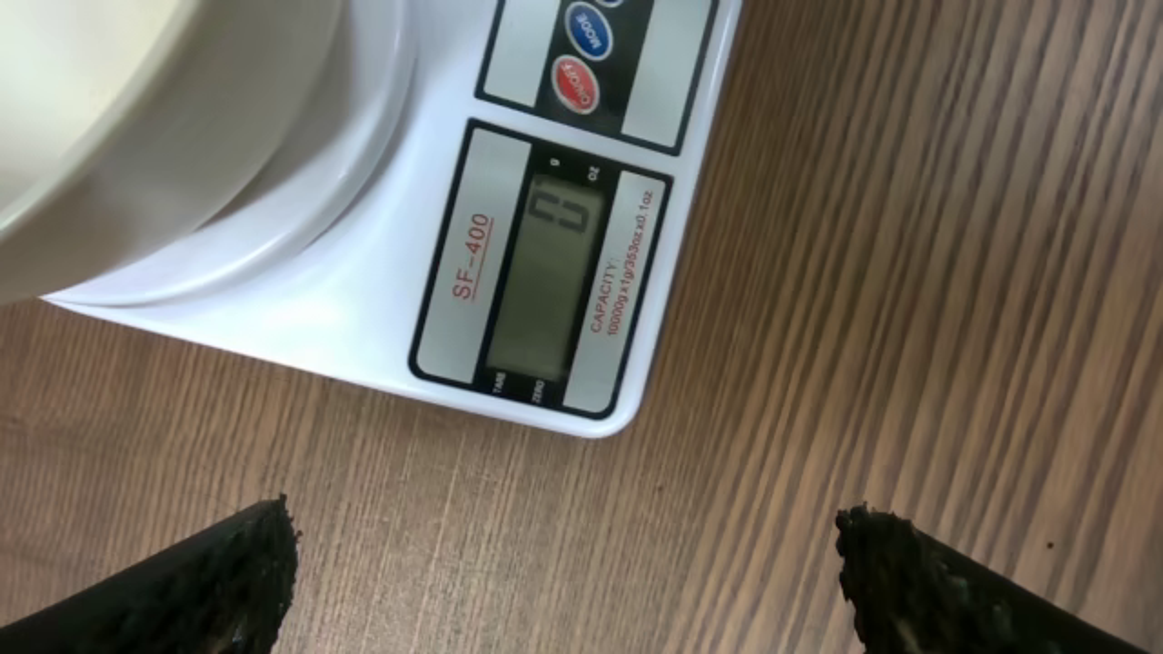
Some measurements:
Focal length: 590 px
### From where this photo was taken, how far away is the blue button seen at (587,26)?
15.2 cm

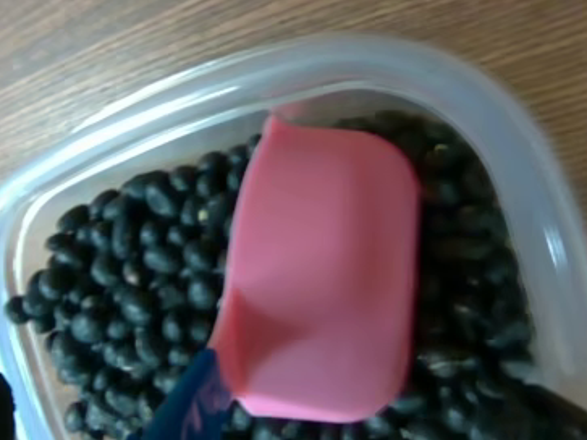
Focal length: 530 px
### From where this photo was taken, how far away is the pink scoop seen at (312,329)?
11.0 cm

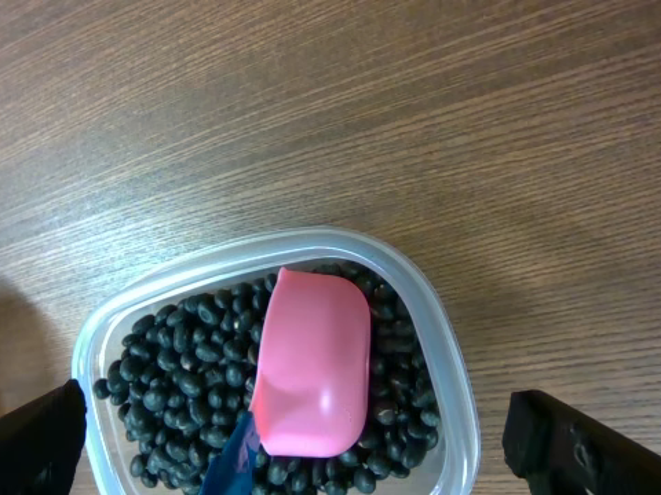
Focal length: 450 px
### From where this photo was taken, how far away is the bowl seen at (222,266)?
16.8 cm

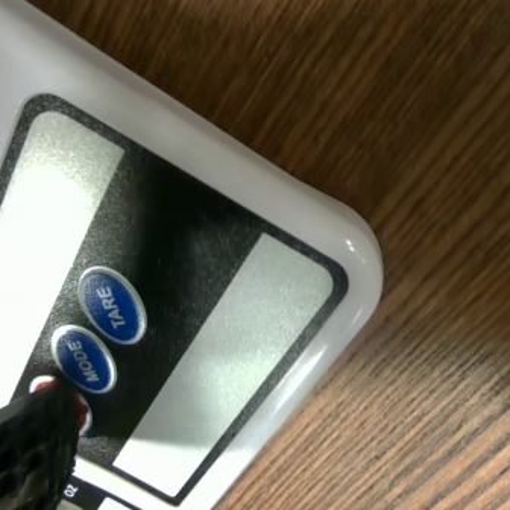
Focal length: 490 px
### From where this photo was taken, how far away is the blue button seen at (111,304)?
8.5 cm

